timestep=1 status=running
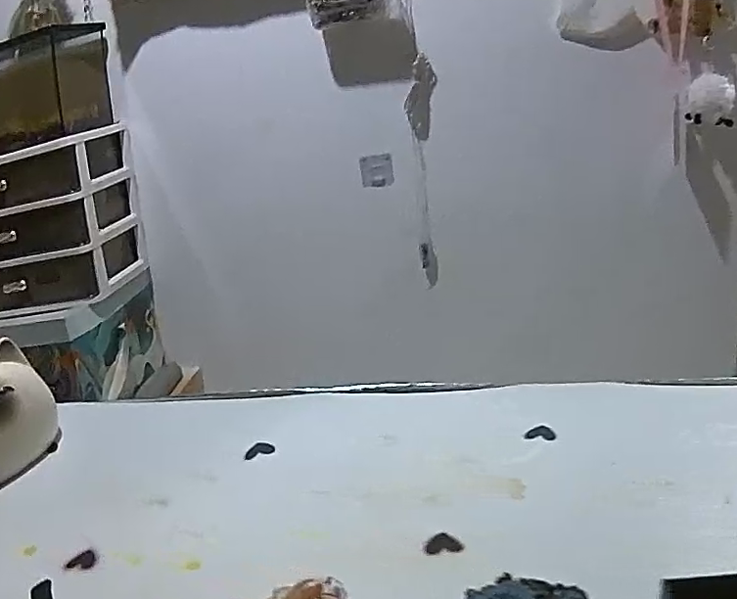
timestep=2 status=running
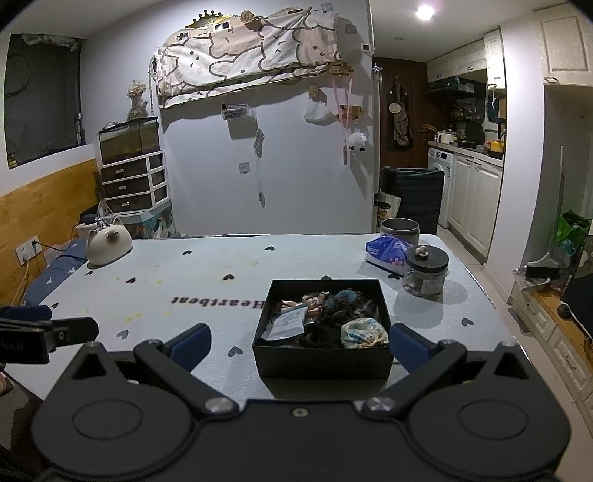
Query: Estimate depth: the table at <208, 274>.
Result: 67.3 cm
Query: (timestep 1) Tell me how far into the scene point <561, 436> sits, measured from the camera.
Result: 62.6 cm
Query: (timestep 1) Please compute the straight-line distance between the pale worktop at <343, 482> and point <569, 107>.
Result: 85.0 cm
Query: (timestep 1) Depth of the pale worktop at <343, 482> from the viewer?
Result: 60.1 cm
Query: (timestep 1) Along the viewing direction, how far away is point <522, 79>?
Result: 119.5 cm
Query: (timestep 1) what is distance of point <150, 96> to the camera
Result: 131.6 cm
